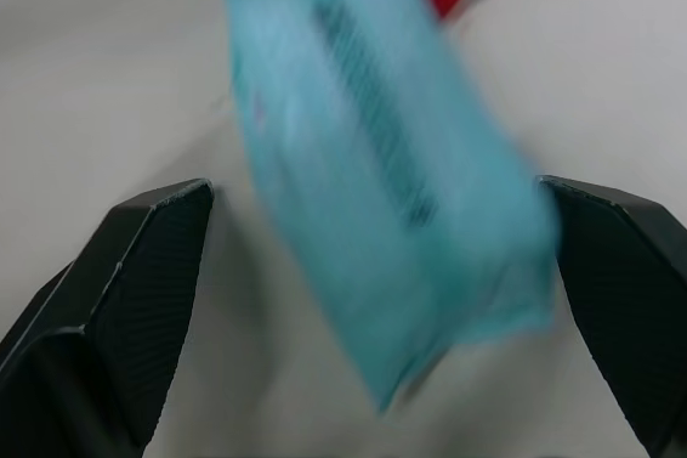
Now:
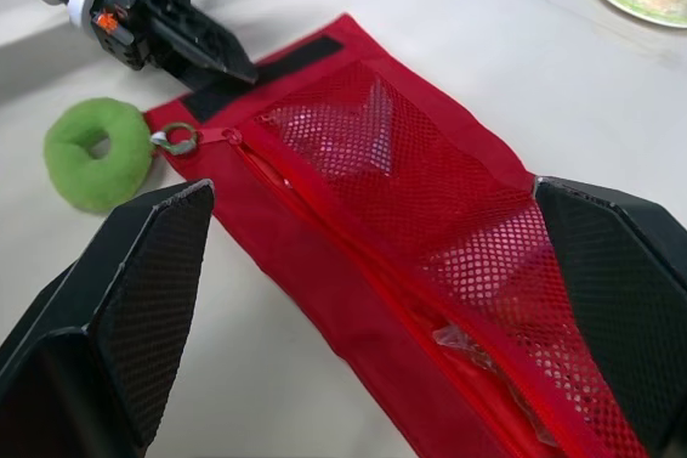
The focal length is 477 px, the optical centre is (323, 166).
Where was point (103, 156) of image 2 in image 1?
out of view
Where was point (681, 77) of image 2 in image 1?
out of view
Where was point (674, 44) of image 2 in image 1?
out of view
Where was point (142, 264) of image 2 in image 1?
on the gripper
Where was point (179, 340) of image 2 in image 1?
on the gripper
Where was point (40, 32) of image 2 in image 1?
out of view
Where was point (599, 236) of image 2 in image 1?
on the gripper
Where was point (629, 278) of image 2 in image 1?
on the gripper
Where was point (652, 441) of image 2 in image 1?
on the gripper
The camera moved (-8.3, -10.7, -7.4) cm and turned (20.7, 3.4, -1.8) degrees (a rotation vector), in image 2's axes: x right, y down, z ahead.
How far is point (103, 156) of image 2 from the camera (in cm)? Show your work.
Match in image 1: out of view, so can't triangulate
Depth ~ 28.2 cm
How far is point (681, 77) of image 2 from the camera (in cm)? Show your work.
Match in image 1: out of view, so can't triangulate
Depth ~ 40.9 cm
